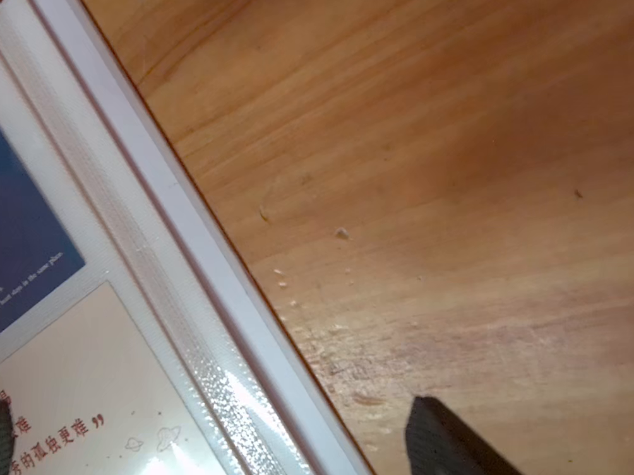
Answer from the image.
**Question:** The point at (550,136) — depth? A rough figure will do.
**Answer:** 13 centimeters.

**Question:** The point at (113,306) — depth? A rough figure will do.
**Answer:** 18 centimeters.

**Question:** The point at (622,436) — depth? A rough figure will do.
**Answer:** 16 centimeters.

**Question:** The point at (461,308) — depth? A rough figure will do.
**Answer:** 15 centimeters.

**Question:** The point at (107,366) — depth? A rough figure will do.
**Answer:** 19 centimeters.

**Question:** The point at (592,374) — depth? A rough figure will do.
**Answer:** 15 centimeters.

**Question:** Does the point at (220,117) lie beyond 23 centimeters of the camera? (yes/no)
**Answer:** No.

